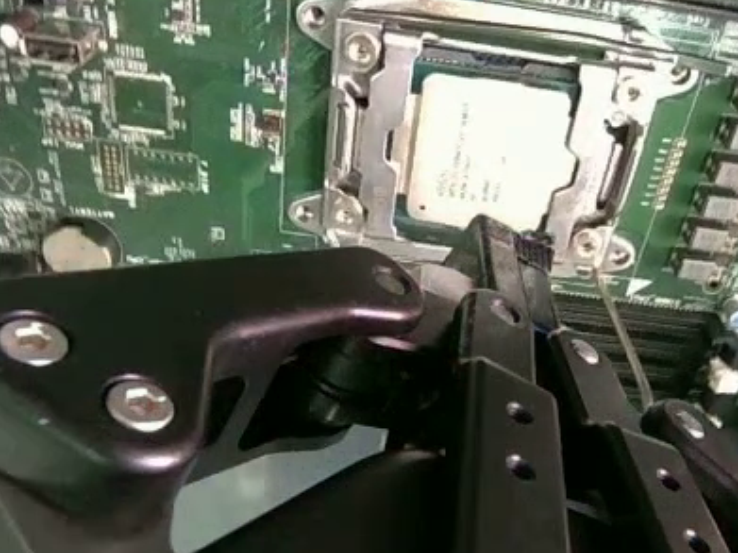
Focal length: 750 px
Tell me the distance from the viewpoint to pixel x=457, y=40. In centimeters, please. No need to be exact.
18 cm

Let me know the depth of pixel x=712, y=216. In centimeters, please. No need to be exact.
20 cm

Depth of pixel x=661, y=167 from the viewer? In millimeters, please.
201 mm

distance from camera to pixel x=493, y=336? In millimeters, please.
110 mm

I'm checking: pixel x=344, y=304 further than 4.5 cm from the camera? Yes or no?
yes

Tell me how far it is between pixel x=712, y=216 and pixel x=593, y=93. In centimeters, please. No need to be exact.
5 cm

